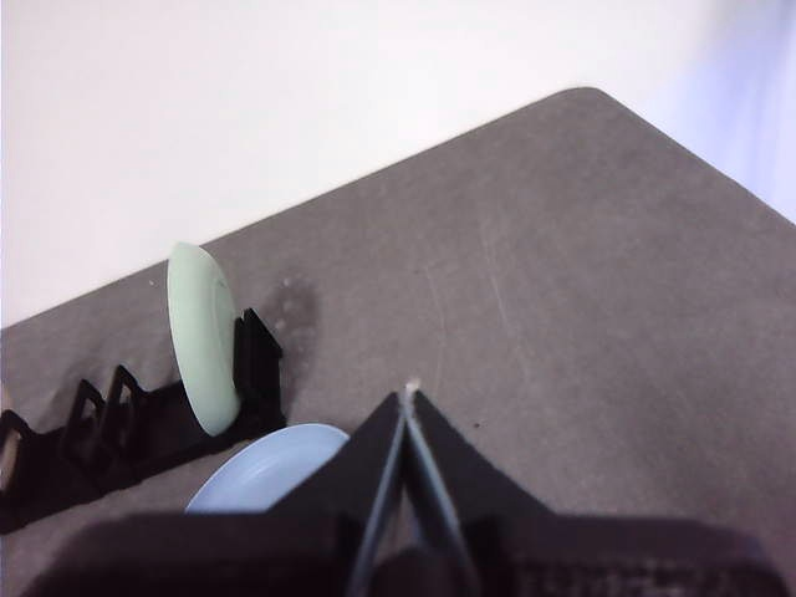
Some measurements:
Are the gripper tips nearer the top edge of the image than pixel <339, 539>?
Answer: Yes.
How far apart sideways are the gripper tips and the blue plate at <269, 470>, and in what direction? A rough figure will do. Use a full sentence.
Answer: I need to move sideways to line up with the blue plate at <269, 470>, and the move is 5 inches to the left.
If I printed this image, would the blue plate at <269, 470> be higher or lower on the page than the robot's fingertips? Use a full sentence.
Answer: In the image, the blue plate at <269, 470> appears lower than the robot's fingertips.
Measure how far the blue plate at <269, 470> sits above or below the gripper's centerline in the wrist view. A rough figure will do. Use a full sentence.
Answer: In gripper coordinates, the vertical delta from the gripper's pointing axis to the blue plate at <269, 470> is 11 inches down.
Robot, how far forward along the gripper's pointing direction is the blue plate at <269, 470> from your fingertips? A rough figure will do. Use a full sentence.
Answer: For the fingertips to be even with the blue plate at <269, 470>, the arm must advance 13 inches.
